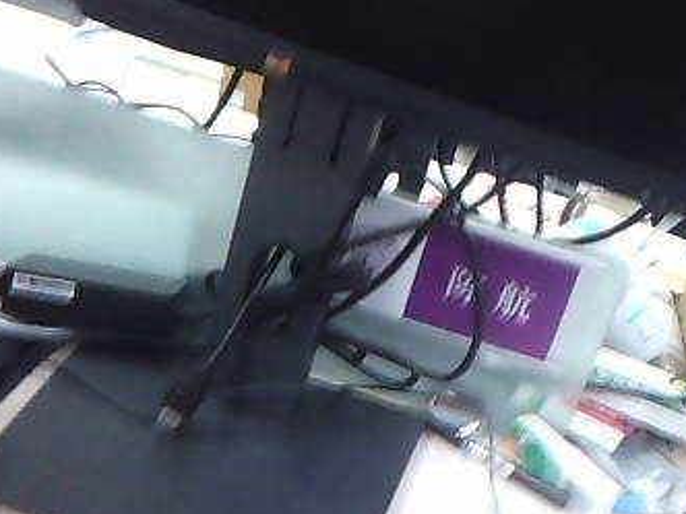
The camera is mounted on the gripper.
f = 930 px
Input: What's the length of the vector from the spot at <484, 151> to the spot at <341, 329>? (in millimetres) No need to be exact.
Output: 249 mm
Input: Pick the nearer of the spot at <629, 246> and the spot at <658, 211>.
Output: the spot at <658, 211>
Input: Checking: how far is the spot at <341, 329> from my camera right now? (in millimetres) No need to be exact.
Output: 684 mm
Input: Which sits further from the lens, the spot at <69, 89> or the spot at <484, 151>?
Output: the spot at <69, 89>
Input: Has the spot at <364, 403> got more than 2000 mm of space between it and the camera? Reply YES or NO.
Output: NO
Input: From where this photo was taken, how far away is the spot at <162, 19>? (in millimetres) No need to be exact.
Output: 501 mm
